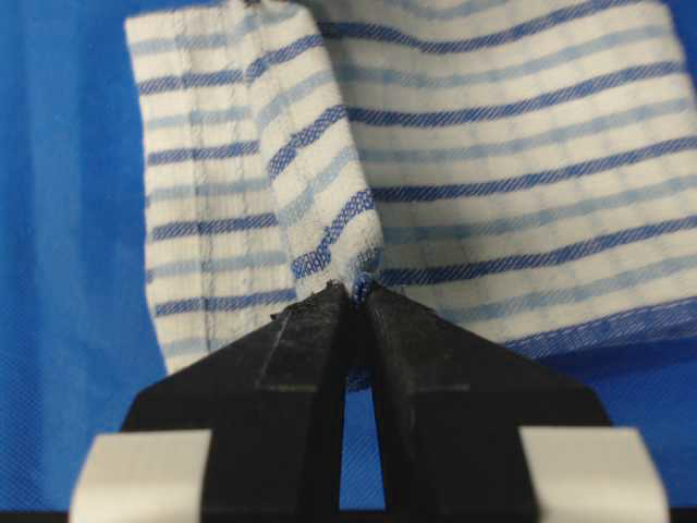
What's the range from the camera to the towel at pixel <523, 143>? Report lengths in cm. 22.9 centimetres.
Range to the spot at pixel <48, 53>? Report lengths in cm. 25.5 centimetres.
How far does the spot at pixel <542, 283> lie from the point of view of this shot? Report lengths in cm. 21.3 centimetres.
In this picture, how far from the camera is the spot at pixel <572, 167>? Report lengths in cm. 22.6 centimetres.
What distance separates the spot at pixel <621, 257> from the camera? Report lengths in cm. 21.4 centimetres.
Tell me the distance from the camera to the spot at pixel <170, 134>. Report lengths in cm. 23.3 centimetres.
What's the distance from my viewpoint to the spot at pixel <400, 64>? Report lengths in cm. 23.0 centimetres.
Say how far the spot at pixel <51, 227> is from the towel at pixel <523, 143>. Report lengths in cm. 15.9 centimetres.
